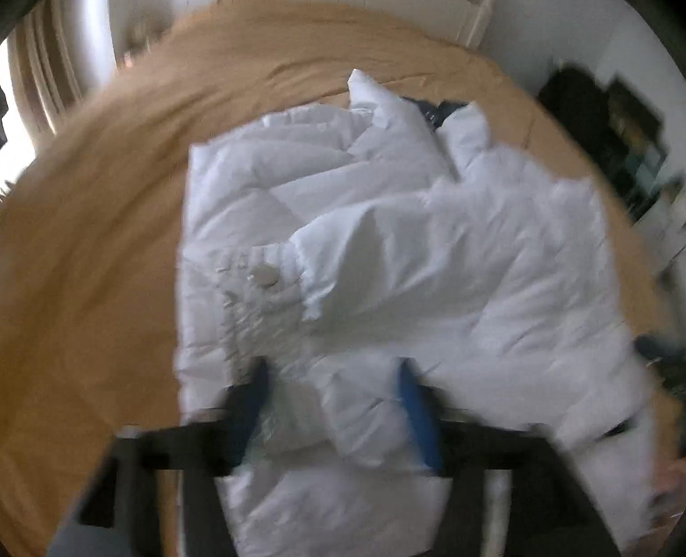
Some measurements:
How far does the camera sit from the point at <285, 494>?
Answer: 10 centimetres
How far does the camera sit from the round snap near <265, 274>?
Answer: 16 centimetres
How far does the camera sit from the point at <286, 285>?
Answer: 16 centimetres
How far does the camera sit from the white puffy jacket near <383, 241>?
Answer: 18 centimetres
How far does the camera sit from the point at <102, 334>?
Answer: 16 centimetres
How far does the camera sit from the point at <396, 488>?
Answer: 11 centimetres
